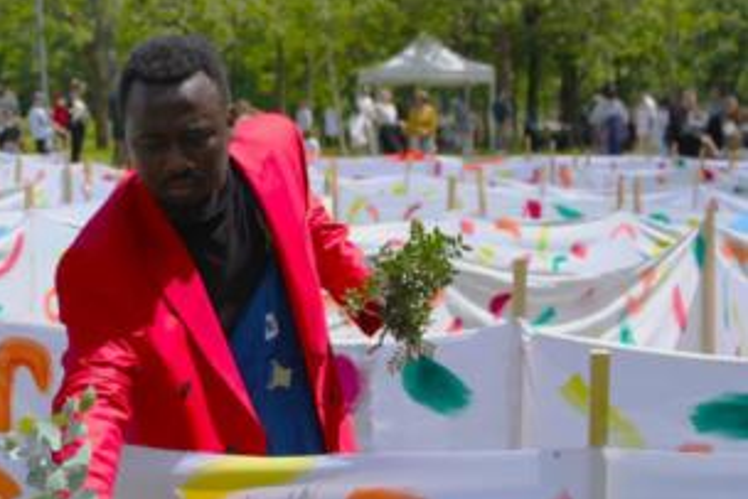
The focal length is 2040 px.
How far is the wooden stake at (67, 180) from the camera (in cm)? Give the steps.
Edges: (67, 162), (67, 204)
Real span ~ 33.5 cm
Span in the image = 204 - 162 = 42 px
Depth = focal length * real span / span in the image = 2040 * 33.5 / 42 = 1627.1 cm
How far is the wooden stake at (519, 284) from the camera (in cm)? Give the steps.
Edges: (521, 256), (517, 320)
Real span ~ 24.0 cm
Span in the image = sqrt((521 - 517)**2 + (320 - 256)**2) = 64 px
Depth = focal length * real span / span in the image = 2040 * 24.0 / 64 = 765.0 cm
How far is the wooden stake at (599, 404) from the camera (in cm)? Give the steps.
Edges: (600, 349), (598, 447)
Real span ~ 20.2 cm
Span in the image = sqrt((600 - 598)**2 + (447 - 349)**2) = 98 px
Depth = focal length * real span / span in the image = 2040 * 20.2 / 98 = 420.5 cm
